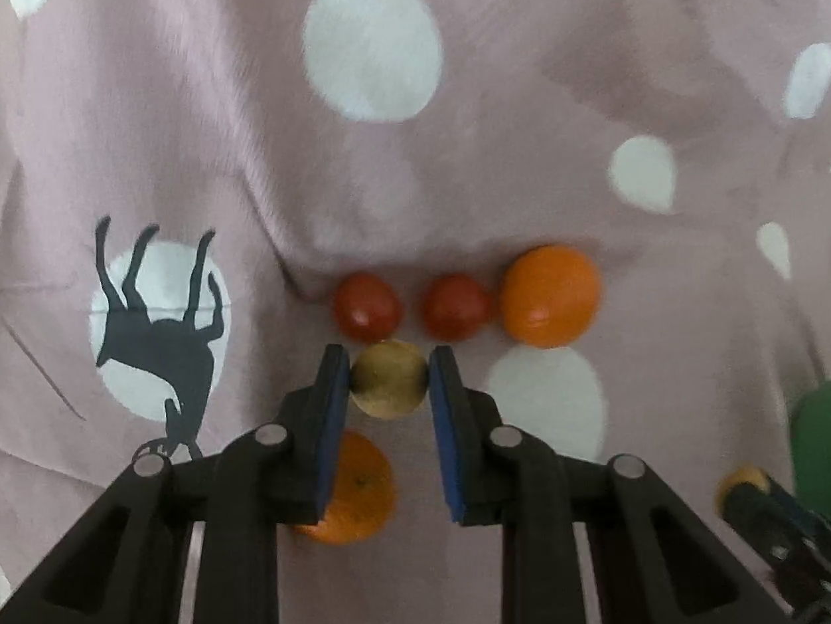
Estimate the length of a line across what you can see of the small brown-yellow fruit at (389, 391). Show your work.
True span ≈ 2.5 cm
Opposite edges: (389, 339), (389, 420)
Span in pixels = 420 − 339 = 81 px
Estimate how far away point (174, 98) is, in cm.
12.8
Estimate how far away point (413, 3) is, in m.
0.157
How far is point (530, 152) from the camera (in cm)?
19.0
